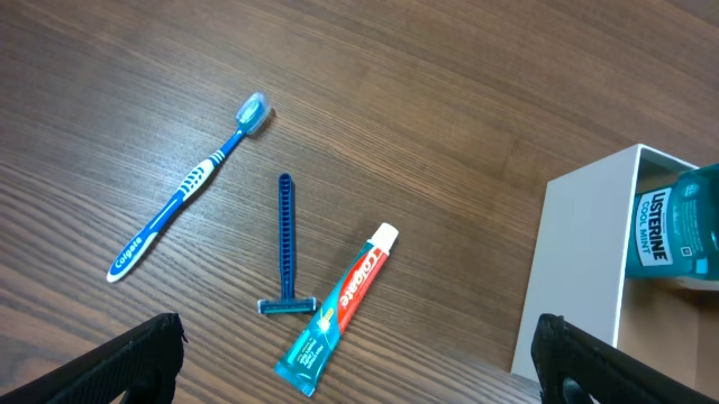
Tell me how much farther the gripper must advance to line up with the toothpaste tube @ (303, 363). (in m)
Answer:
0.122 meters
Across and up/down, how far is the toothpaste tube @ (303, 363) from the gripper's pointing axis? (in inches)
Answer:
left: 1.6 inches and down: 6.2 inches
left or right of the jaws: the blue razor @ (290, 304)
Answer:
left
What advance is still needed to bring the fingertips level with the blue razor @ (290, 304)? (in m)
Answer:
0.148 meters
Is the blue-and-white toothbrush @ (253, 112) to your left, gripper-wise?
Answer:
yes
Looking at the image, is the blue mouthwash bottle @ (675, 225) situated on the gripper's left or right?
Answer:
right
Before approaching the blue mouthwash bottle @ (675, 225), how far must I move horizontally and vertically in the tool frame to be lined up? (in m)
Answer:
right: 0.216 meters and down: 0.050 meters
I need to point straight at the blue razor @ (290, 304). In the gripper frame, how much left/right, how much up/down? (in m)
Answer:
left: 0.053 meters and down: 0.122 meters
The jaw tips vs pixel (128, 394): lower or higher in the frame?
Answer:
higher
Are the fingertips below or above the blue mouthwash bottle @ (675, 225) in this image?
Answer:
below
